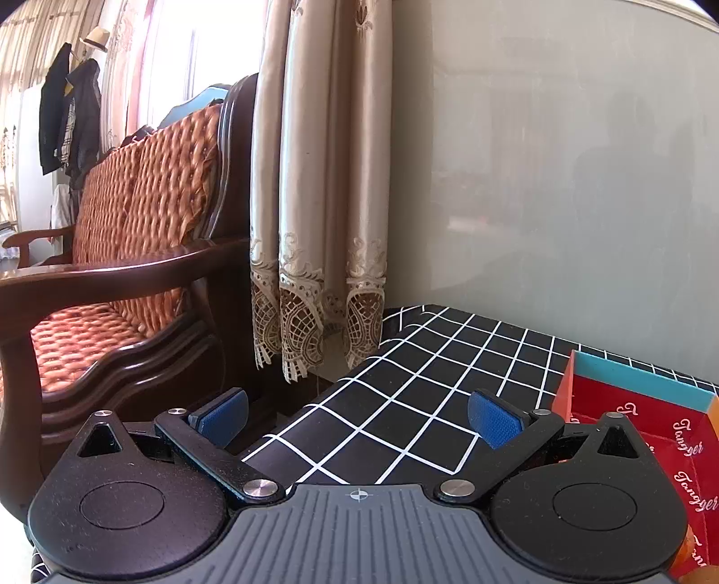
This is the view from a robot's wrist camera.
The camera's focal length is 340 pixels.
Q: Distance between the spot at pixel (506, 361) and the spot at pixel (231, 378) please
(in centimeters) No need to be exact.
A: About 49cm.
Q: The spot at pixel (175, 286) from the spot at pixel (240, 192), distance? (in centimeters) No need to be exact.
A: About 21cm.
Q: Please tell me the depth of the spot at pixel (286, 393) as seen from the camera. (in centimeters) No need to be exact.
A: About 66cm.
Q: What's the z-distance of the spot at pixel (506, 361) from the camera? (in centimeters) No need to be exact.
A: About 33cm.
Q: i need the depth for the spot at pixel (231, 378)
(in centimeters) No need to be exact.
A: About 60cm.
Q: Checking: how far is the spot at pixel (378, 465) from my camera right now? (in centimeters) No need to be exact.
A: About 20cm.
